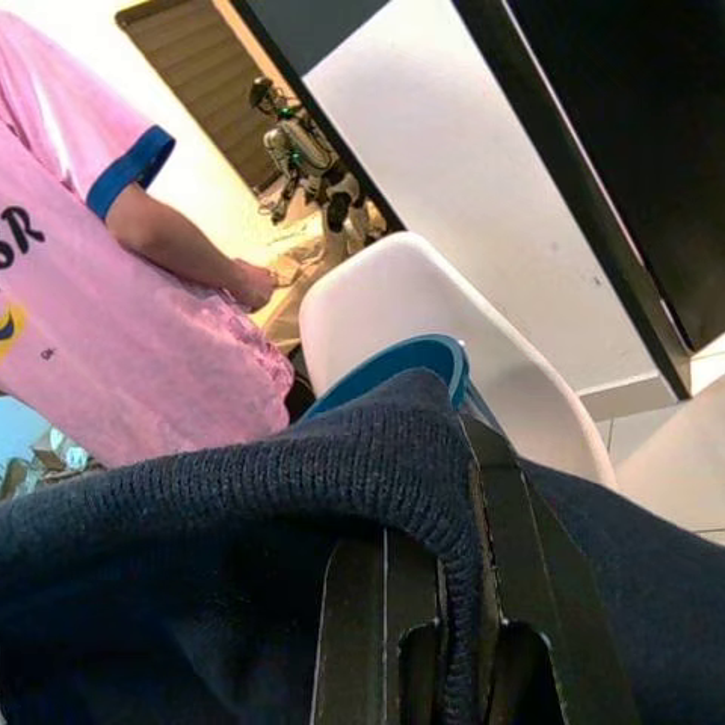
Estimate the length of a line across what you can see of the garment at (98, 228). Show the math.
True size ~ 51.2 cm
Endpoints: (98, 79), (98, 456)
Apparent size = 456 - 79 = 377 px
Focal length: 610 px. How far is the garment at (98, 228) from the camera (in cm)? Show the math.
Distance from the camera = focal length * true size / apparent size = 610 * 51.2 / 377 = 82.8 cm
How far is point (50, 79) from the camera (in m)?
0.726
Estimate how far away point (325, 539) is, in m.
0.078
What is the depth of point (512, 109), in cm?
105.6
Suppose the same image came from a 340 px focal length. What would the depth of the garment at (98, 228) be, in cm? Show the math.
Distance from the camera = focal length * true size / apparent size = 340 * 51.2 / 377 = 46.2 cm
